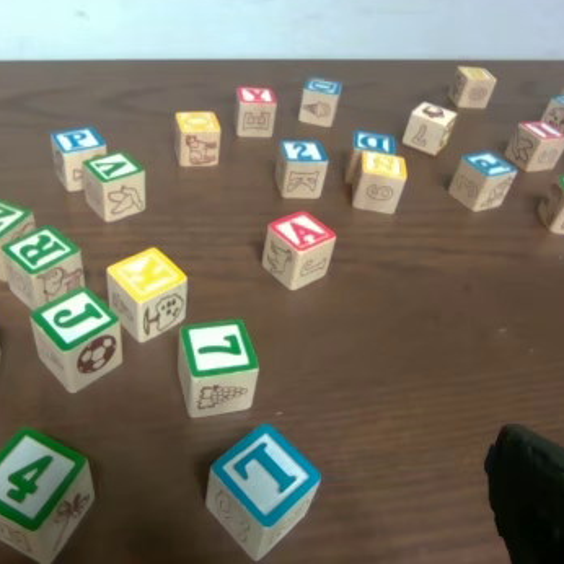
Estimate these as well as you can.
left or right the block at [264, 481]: right
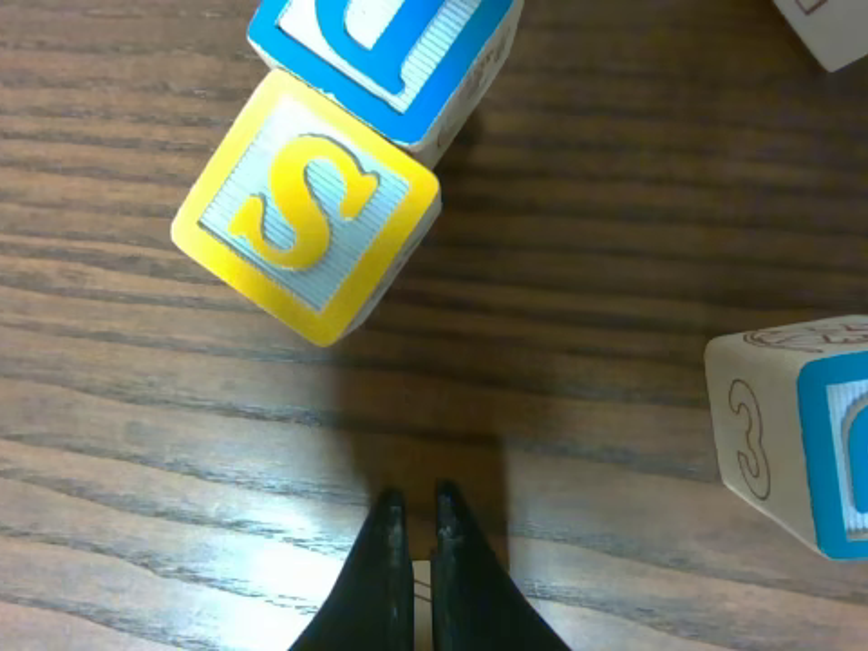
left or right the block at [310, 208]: left
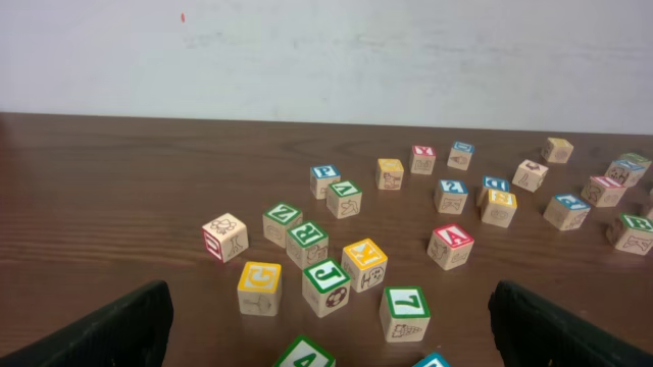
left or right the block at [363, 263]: right
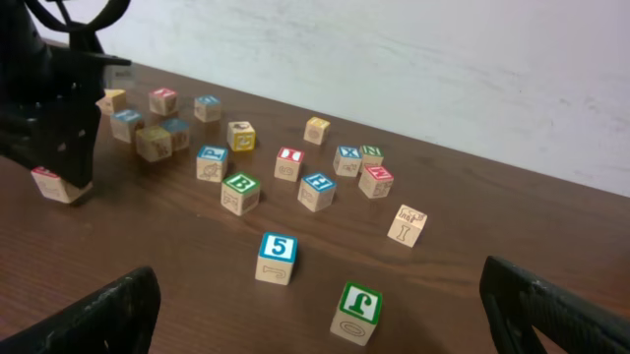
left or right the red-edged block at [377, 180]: right
